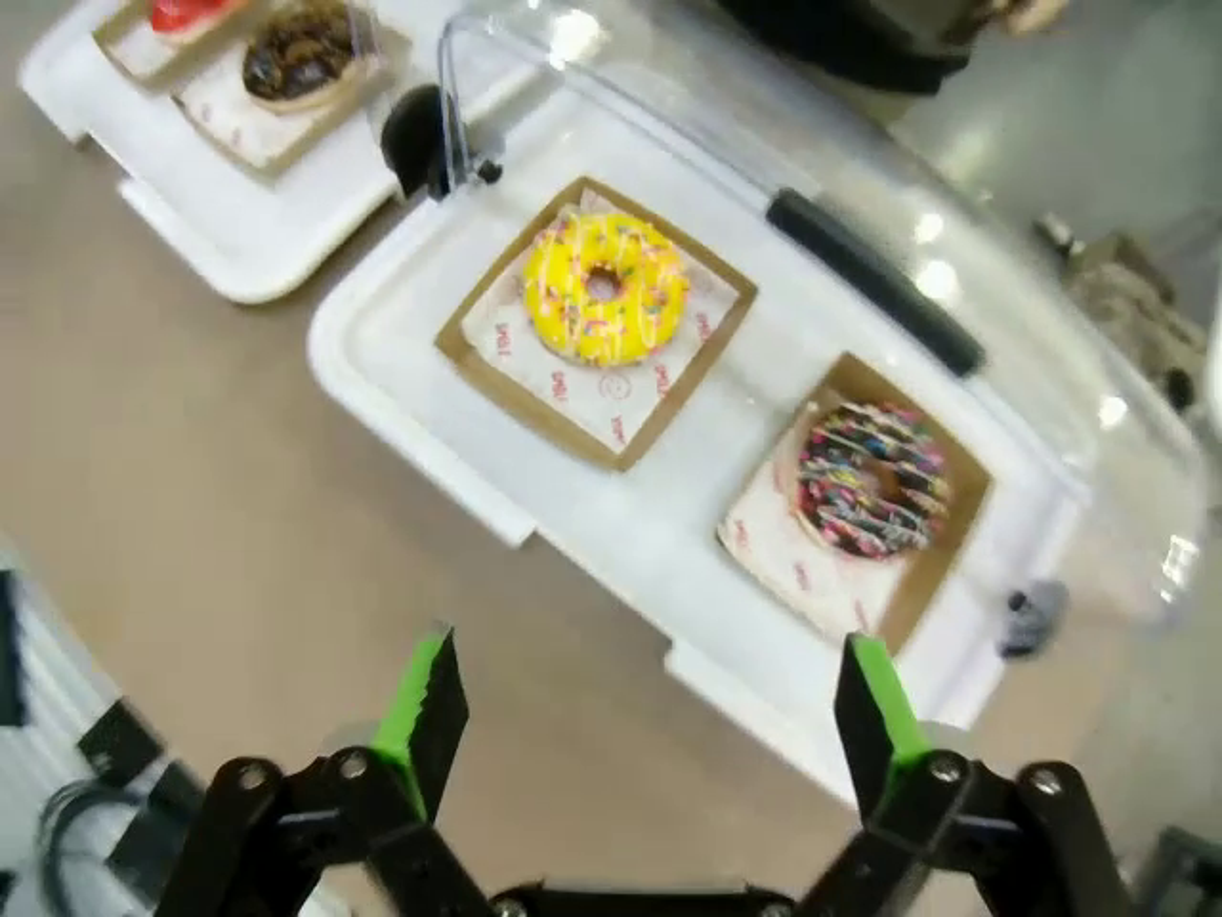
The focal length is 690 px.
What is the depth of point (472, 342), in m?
0.380
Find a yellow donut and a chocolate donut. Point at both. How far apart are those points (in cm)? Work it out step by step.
Yellow donut: pixel (617, 249), depth: about 38.1 cm
Chocolate donut: pixel (871, 482), depth: about 36.8 cm
Difference in the image plane: about 19.4 cm
Depth difference = 38.1 - 36.8 = 1.3 cm
Distance = sqrt(difference in the image plane^2 + depth difference^2) = sqrt(19.4^2 + 1.3^2) = 19.4 cm
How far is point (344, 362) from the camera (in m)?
0.367
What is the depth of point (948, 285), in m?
0.223
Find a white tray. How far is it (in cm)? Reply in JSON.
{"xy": [638, 526], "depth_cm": 38.6}
